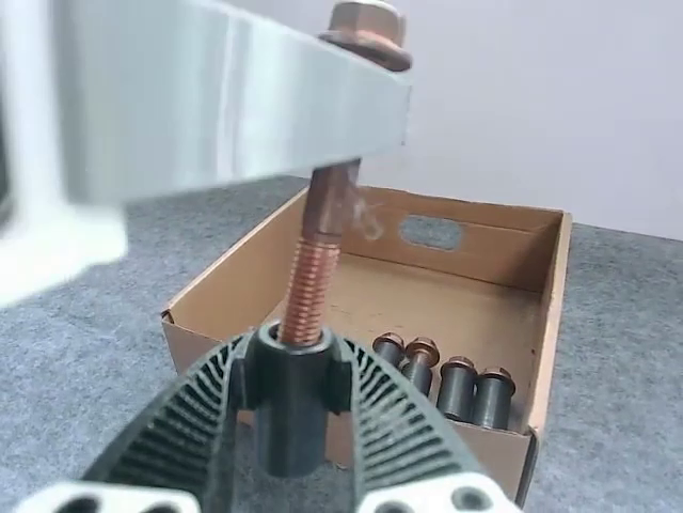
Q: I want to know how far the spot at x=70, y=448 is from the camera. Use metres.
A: 0.259
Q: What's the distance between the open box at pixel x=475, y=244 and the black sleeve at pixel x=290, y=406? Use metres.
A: 0.262
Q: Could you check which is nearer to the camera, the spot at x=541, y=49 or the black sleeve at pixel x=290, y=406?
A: black sleeve at pixel x=290, y=406
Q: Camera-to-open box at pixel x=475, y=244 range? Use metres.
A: 0.345
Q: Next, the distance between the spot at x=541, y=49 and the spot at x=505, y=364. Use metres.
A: 0.250
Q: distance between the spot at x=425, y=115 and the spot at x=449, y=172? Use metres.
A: 0.058
